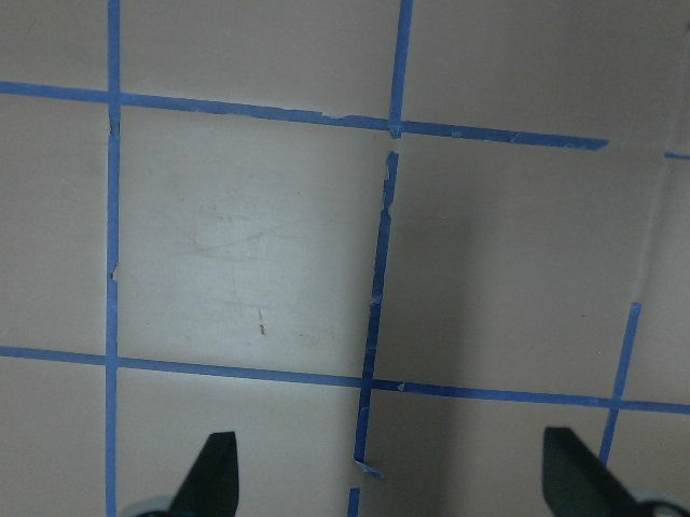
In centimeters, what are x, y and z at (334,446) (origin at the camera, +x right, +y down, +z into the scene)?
(-1.3, 18.1, 48.7)

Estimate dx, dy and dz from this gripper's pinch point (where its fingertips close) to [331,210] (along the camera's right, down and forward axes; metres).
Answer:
(-0.027, -0.102, 0.281)

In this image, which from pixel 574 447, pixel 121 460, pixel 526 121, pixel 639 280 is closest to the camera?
pixel 574 447

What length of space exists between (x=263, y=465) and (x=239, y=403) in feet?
0.23

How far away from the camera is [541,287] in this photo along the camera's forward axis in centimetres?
45.7

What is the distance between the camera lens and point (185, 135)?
42.8cm

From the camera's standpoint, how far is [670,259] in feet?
1.48

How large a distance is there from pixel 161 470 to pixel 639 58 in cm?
57.5

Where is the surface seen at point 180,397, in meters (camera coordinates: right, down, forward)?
(-0.159, 0.131, 0.476)

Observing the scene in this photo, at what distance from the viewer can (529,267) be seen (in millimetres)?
453

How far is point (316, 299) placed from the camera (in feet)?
1.50

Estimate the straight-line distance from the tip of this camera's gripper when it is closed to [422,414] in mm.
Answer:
338

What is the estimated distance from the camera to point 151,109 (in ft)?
1.39

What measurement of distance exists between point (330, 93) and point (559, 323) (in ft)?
0.96

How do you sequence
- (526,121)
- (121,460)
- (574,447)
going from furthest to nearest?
1. (121,460)
2. (526,121)
3. (574,447)

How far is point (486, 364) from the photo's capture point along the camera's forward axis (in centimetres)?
47.1

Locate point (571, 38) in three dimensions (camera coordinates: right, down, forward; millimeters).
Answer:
(186, -185, 414)

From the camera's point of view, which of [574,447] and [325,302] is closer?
[574,447]

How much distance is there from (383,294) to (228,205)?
16.0cm

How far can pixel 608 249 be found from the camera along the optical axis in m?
0.45

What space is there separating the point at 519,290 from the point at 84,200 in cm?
39.6

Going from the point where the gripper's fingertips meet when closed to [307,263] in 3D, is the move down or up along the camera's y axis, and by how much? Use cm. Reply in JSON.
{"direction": "up", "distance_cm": 5.5}

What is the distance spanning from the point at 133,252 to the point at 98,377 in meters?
0.13

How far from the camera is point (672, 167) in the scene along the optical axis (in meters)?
0.44

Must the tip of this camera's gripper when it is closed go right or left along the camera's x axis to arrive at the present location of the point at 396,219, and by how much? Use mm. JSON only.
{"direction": "right", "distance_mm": 30}

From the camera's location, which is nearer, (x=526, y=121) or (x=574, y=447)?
(x=574, y=447)

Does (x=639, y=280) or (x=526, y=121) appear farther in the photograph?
(x=639, y=280)
